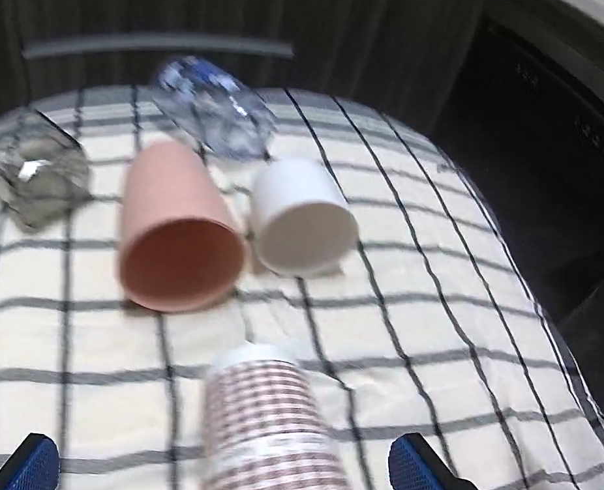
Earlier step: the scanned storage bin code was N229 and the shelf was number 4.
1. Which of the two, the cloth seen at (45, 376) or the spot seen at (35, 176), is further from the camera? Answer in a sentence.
The spot seen at (35, 176), it's more distant.
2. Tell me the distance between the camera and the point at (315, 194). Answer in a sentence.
It's 24.1 cm away.
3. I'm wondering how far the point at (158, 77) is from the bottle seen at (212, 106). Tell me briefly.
~7.5 cm
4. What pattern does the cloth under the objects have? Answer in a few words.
Dark crossing lines forming a grid
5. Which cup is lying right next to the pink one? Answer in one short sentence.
The white cup is right next to the pink cup.
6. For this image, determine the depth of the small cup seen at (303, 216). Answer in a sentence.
It's 24.3 cm away.
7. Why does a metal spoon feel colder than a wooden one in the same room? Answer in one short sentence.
Metal conducts heat away from your hand faster than wood does.
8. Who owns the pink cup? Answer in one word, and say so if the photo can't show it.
Unknown
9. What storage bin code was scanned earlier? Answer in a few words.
Bin code N229
